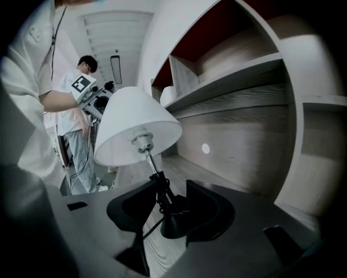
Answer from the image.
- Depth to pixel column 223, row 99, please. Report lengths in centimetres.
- Pixel column 223, row 99 sits about 24.0 cm away.
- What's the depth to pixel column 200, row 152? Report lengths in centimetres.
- The camera is 41.4 cm from pixel column 200, row 152.
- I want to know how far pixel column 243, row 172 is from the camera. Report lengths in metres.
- Looks like 0.221 m.
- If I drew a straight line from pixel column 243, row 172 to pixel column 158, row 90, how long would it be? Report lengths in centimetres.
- Around 67.7 cm.
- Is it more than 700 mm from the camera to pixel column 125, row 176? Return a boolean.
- false
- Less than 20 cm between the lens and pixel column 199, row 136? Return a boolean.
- false
